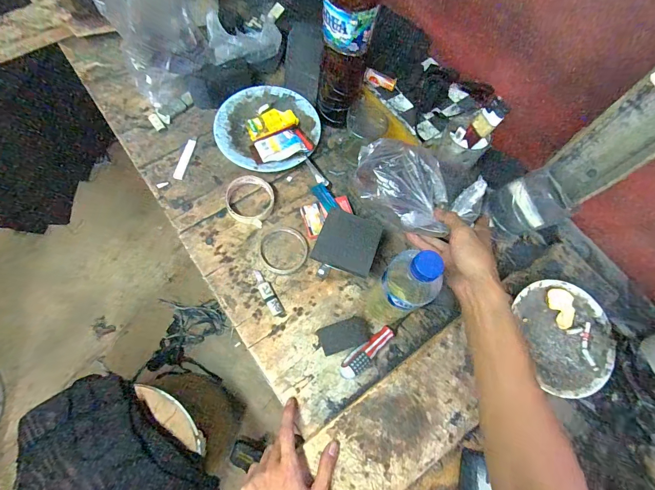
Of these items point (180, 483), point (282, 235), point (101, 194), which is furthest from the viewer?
point (101, 194)

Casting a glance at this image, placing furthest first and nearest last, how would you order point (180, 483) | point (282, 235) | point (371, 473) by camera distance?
point (180, 483) > point (282, 235) > point (371, 473)

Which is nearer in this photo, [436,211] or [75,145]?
[436,211]

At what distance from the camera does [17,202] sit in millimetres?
1362

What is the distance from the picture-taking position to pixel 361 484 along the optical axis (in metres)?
0.452

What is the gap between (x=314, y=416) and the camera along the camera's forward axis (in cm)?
49.4

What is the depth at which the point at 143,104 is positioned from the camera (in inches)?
26.00

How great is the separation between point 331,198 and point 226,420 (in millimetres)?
1036

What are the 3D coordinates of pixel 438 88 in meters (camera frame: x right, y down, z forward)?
(0.224, -0.316, 0.671)

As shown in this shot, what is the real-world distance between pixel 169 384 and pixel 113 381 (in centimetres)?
46.6

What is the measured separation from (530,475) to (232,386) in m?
1.164

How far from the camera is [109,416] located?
2.564 ft

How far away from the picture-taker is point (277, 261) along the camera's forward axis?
1.883ft

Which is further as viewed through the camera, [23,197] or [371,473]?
[23,197]

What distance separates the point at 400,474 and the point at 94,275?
1333 millimetres

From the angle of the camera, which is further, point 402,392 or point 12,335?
point 12,335

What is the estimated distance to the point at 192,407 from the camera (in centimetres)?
123.1

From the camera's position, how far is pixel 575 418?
51.8 centimetres

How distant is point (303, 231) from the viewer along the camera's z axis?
0.591 metres

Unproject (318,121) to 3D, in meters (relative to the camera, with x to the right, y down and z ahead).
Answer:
(-0.018, -0.241, 0.645)

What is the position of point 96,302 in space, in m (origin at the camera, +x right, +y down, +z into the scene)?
(-0.892, 0.221, 1.282)

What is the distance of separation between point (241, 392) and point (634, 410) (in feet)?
3.770

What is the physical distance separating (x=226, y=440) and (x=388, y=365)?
3.199ft
